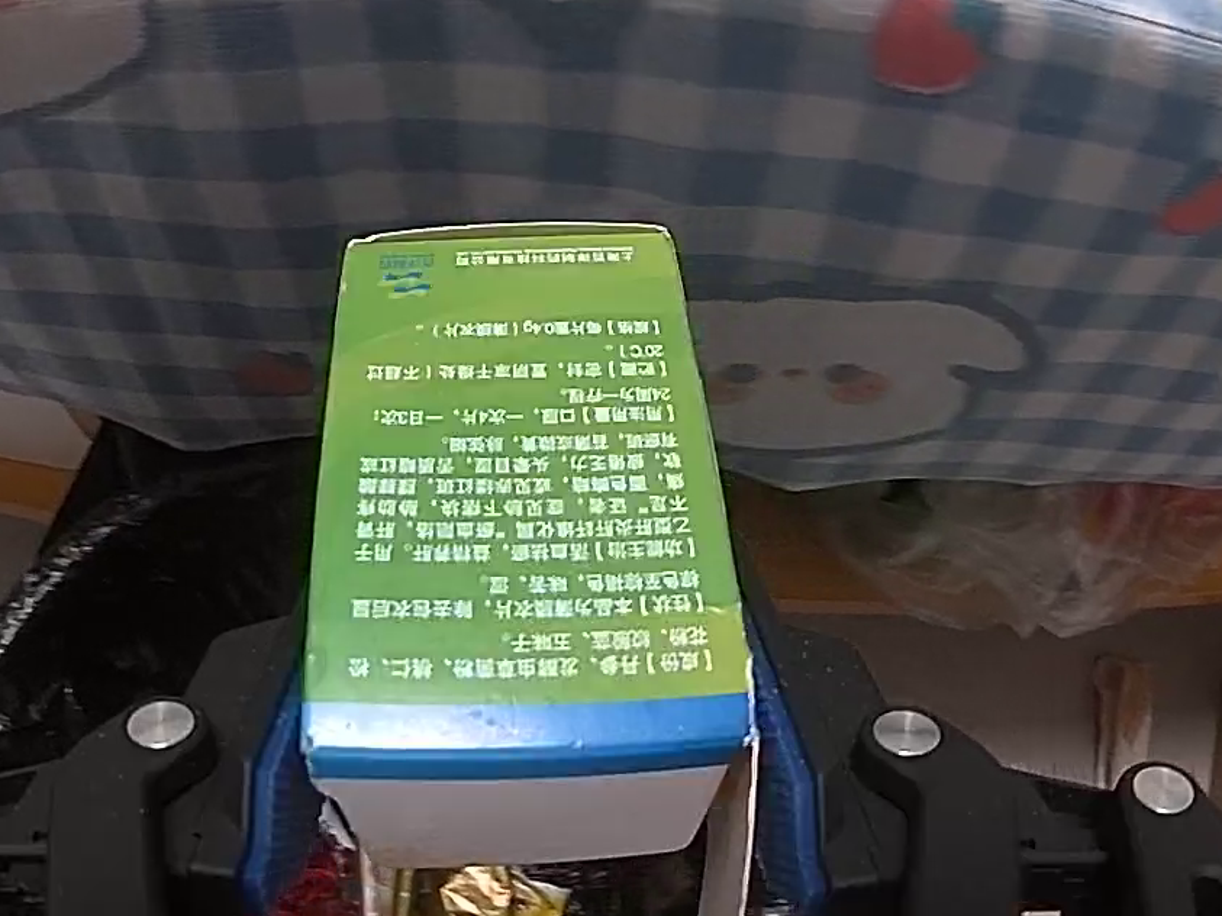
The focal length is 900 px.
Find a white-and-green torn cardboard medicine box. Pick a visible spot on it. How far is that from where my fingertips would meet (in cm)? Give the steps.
Where the fingertips would meet: at (551, 584), depth ≈ 12.9 cm
White-and-green torn cardboard medicine box: at (525, 634), depth ≈ 8.9 cm
Forward = object depth - fingertip depth = 8.9 - 12.9 = -4.0 cm
Right of the fingertips ≈ -0.3 cm
Down from the fingertips ≈ -0.6 cm
Distance = √(forward² + right² + down²) = √((-4.0)² + (-0.3)² + (-0.6)²) = 4.1 cm
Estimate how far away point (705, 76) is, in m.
0.149
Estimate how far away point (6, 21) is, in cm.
14.7
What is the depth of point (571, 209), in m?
0.180
